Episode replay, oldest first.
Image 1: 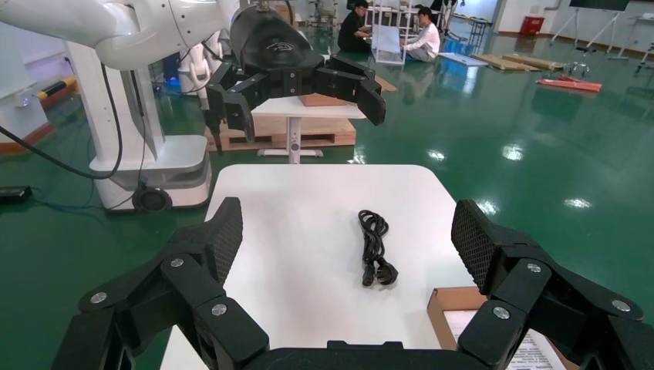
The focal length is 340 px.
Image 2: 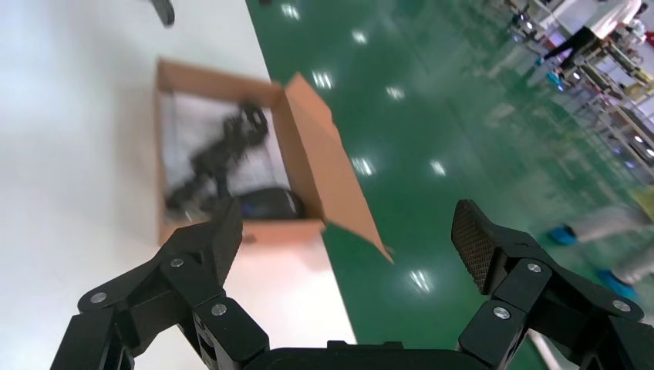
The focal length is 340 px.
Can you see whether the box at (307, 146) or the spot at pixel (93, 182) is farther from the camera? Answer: the box at (307, 146)
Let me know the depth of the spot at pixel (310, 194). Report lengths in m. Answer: around 0.43 meters
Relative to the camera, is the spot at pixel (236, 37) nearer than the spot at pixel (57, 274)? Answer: no
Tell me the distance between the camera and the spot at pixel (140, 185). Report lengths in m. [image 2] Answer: around 0.36 meters
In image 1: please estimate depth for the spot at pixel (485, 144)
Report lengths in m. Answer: around 2.74 meters
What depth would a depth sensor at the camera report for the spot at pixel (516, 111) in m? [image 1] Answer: around 3.31 meters
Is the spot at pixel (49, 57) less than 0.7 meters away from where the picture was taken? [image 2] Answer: yes
